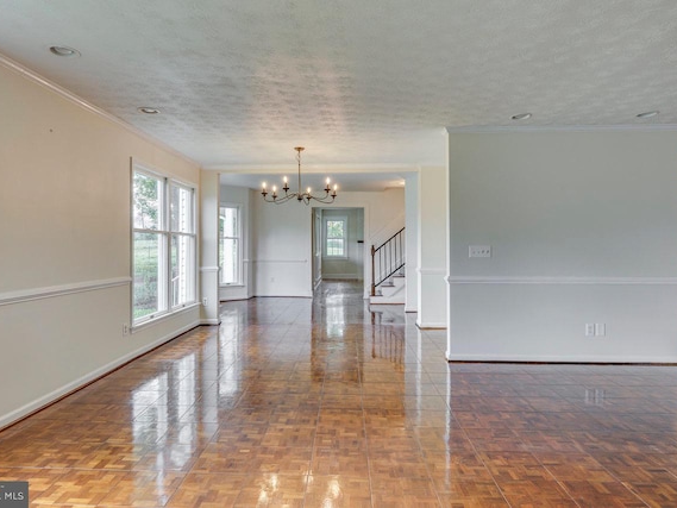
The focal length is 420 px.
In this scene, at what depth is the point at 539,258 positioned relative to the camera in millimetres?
4280

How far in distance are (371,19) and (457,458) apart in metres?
2.42

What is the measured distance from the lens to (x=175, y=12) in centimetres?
213

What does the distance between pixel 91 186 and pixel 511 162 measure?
3959mm

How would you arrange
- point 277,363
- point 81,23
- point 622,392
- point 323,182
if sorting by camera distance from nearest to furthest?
point 81,23, point 622,392, point 277,363, point 323,182

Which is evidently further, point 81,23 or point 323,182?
point 323,182

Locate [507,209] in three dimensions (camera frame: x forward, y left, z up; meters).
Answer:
(4.27, -1.70, 0.44)

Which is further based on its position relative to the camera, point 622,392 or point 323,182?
point 323,182

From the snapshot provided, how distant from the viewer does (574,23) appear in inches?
90.3

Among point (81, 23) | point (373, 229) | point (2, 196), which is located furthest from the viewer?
point (373, 229)

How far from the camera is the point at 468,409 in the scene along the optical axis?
10.00ft

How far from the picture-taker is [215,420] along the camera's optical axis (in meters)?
2.79

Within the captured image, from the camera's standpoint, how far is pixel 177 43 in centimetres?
245

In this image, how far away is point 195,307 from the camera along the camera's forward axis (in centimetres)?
603

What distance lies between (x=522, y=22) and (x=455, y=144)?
201 cm

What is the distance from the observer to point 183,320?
563 cm

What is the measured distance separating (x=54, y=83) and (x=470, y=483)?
3.73 meters

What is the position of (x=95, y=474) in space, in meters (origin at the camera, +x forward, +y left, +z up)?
(2.11, 1.25, -1.13)

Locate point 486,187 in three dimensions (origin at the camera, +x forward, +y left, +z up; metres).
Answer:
(4.27, -1.49, 0.67)

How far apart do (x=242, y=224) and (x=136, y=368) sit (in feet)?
18.3

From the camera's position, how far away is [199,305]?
617 centimetres

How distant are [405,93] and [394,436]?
2.49m

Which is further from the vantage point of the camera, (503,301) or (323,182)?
(323,182)
